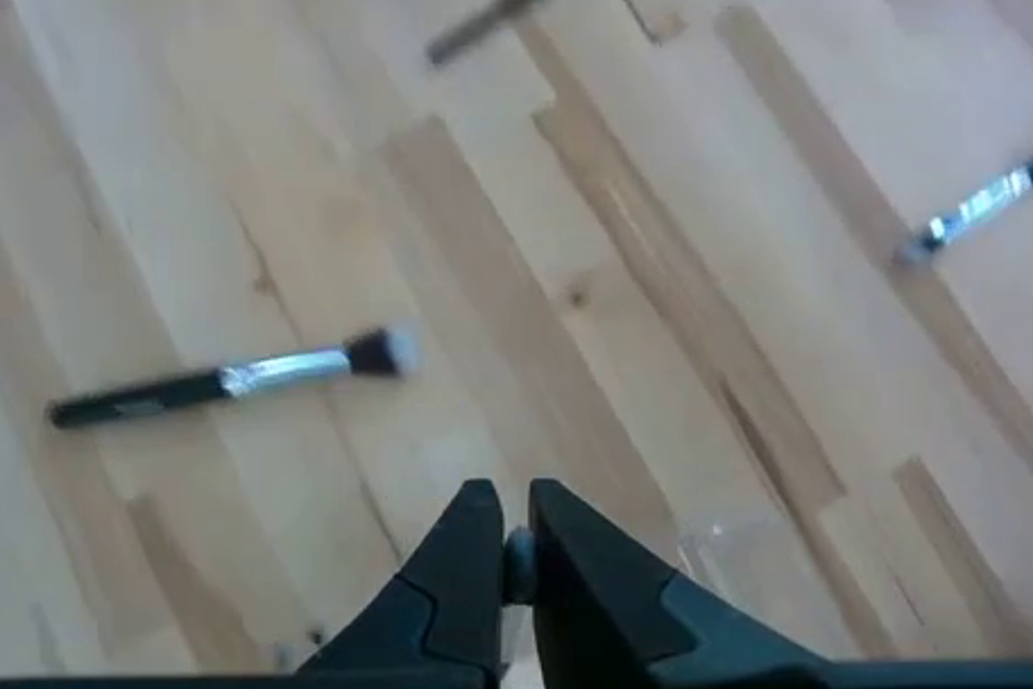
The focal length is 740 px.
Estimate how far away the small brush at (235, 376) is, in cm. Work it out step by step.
Actual size ≈ 13.9 cm
Edges: (51, 406), (418, 347)
Size in the image = √((418 - 51)² + (406 - 347)²) = 372 px
Depth = focal length · actual size / size in the image = 740 · 13.9 / 372 = 27.7 cm
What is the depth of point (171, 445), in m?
0.28
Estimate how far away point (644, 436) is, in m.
0.27
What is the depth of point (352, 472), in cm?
27.5
